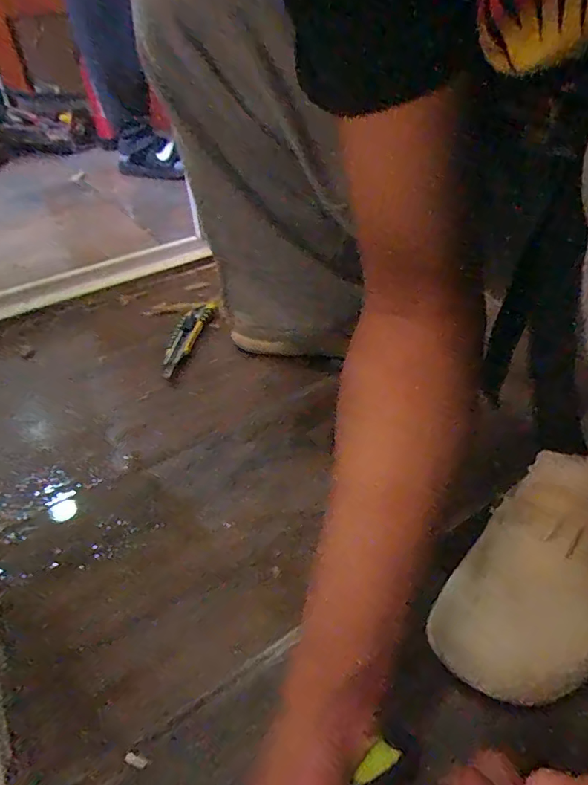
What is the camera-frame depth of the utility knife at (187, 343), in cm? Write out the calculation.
Opposite edges: (214, 302), (164, 378)
True size across the view ≈ 12.6 cm
Apparent size = √((214 − 164)² + (378 − 302)²) = 91 px
Focal length ≈ 470 px
Distance from the camera = focal length × true size ÷ apparent size = 470 × 12.6 ÷ 91 = 65.1 cm
